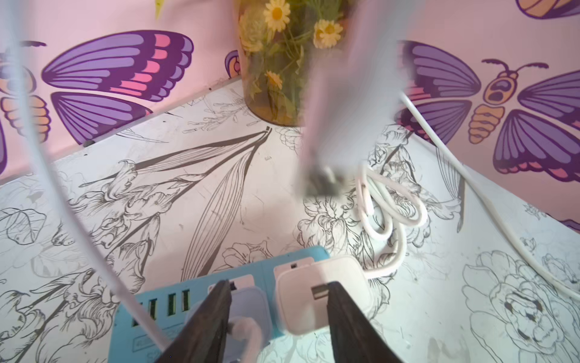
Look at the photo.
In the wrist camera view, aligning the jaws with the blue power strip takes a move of 7.9 cm left and 5.0 cm down.
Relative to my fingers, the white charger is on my right.
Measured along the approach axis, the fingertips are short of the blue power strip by 2.8 cm.
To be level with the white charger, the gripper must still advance 1.5 cm.
